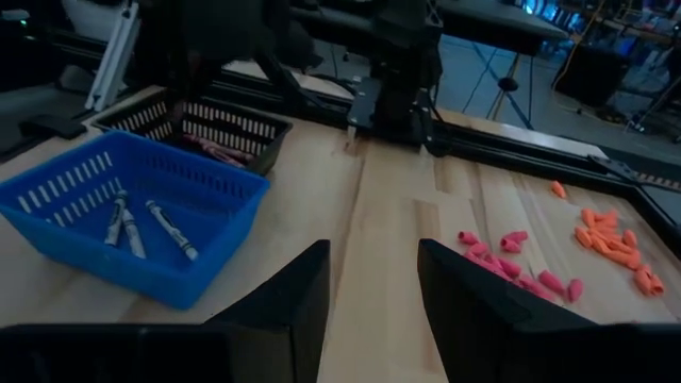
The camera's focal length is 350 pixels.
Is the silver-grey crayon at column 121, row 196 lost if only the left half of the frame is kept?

No.

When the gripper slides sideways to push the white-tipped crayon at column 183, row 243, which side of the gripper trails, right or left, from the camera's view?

Right.

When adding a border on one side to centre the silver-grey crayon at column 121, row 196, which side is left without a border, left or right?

Right.

